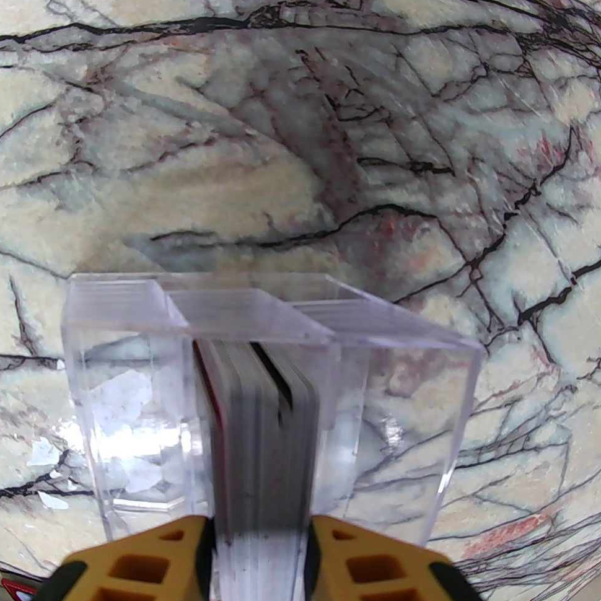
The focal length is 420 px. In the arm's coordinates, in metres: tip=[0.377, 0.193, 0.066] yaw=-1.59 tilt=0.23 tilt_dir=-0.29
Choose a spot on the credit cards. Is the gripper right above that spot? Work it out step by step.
Credit cards: pixel (258, 418)
Spot straight below the gripper: (270, 500)
Gap right in the picture ≈ -0.003 m
Gap up in the picture ≈ 0.030 m
Picture right, in the arm's axes = (cos(yaw), sin(yaw)) = (cos(-1.59), sin(-1.59)) = (-0.019, -1.000)
Picture up, in the arm's axes = (-sin(yaw), cos(yaw)) = (1.000, -0.019)
Move = gap right × picture right + gap up × picture up = -0.003 × (-0.019, -1.000) + 0.030 × (1.000, -0.019) = (0.030, 0.002) m
Target = tip + move = (0.377, 0.193) + (0.030, 0.002) = (0.407, 0.195) m
Distance to move = √(0.030² + 0.002²) = 0.030 m
Lined up (within 0.02 m)? 0.030 ≥ 0.02, so no
